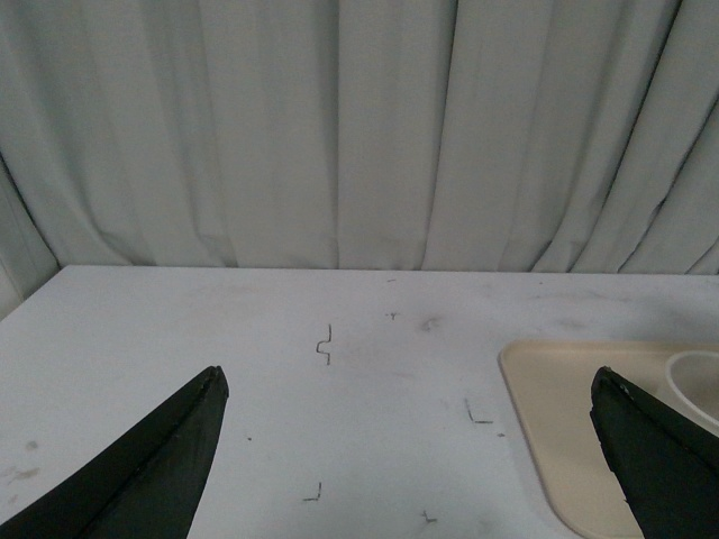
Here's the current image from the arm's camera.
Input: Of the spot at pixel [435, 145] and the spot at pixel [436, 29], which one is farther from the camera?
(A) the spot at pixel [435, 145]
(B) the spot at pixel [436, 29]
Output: A
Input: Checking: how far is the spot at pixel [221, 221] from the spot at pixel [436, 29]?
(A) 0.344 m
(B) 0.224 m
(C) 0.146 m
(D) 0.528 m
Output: A
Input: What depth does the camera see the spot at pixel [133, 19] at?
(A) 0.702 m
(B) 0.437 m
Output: B
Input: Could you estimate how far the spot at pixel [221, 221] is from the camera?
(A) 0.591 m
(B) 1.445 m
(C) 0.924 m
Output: A
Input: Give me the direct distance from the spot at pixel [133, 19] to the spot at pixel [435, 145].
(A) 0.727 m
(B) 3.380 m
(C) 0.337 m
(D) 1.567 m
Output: C
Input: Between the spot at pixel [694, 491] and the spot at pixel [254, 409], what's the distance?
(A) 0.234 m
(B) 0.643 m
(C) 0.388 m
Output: C
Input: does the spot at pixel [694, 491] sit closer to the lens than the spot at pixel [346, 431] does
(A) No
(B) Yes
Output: B
